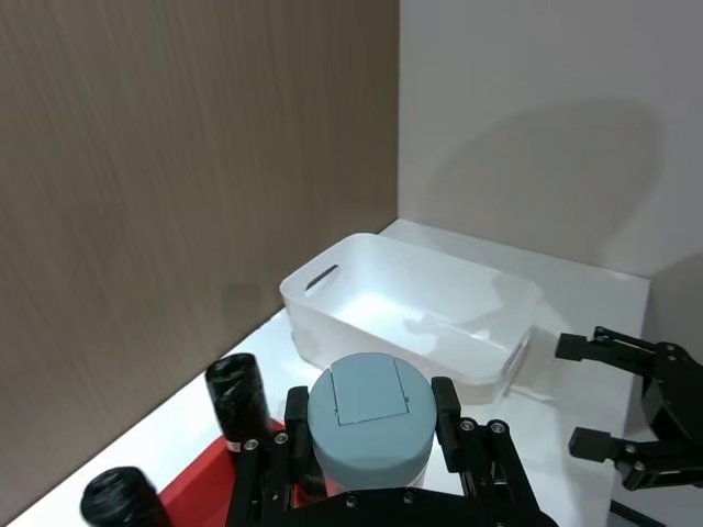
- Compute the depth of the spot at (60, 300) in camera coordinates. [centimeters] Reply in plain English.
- Approximately 43 cm.
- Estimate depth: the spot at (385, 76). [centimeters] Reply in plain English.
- The camera is 79 cm from the spot at (385, 76).
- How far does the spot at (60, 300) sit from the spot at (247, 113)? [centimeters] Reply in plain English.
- ~30 cm
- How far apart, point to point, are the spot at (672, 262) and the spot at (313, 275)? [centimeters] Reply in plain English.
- ~58 cm
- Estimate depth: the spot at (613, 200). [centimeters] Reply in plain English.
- Close to 71 cm.
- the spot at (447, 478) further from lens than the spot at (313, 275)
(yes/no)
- no
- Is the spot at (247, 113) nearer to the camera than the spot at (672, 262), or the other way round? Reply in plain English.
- That's the spot at (247, 113).
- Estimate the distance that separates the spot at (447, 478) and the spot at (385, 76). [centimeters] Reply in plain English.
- approx 66 cm
